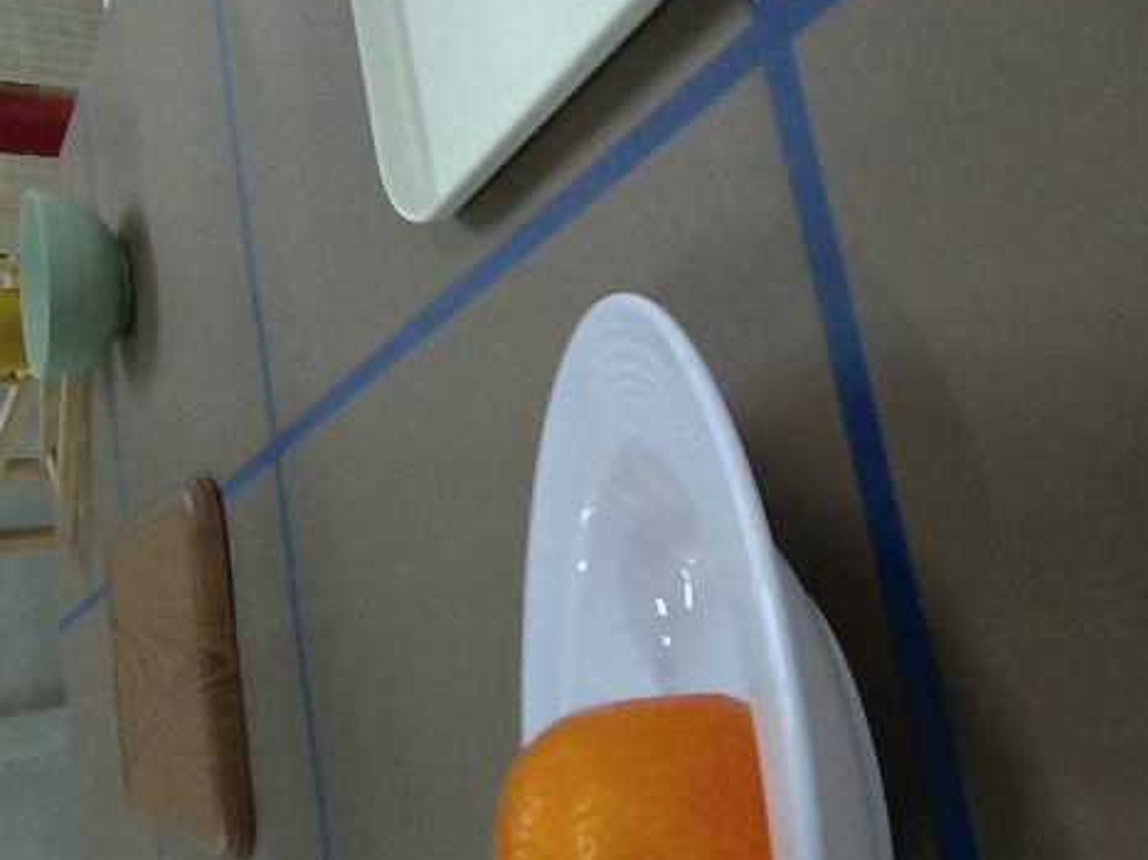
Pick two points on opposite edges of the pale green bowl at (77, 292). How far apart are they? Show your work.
Actual size ≈ 11.9 cm
Edge pixels: (76, 203), (76, 373)
Size in the image = 373 − 203 = 170 px
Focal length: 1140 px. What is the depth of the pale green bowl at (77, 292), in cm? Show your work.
Distance from the camera = focal length × actual size / size in the image = 1140 × 11.9 / 170 = 79.8 cm
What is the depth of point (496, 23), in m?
0.353
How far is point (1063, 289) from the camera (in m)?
0.196
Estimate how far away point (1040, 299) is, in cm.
20.0
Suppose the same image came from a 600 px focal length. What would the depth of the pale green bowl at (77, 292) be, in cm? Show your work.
Distance from the camera = focal length × actual size / size in the image = 600 × 11.9 / 170 = 42.0 cm
